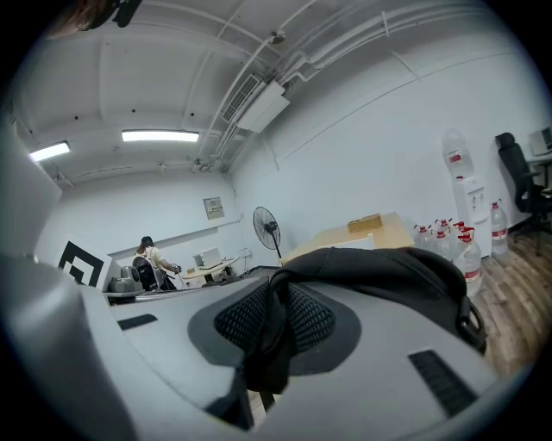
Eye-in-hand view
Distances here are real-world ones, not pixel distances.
Question: How far does the spot at 299,236 sit from the spot at 279,154?
Answer: Approx. 1.61 metres.

Question: Let me know the depth of the spot at 322,170.
Answer: Approx. 1.88 metres.

Question: More than 1.4 metres between the camera and the spot at 279,154? Yes or no?
Answer: Yes.

Question: The spot at 299,236 — depth?
Answer: Approx. 2.41 metres.

Question: Determine whether the spot at 188,112 is positioned at a distance of less than 0.9 metres from the camera. Yes or no?
Answer: No.

Question: Please compare the spot at 319,208 and the spot at 261,245 and say which is nearer to the camera.
Answer: The spot at 319,208.

Question: How much distance lies between the spot at 261,245 and the spot at 264,226, point to point?
Answer: Approx. 1.16 metres.

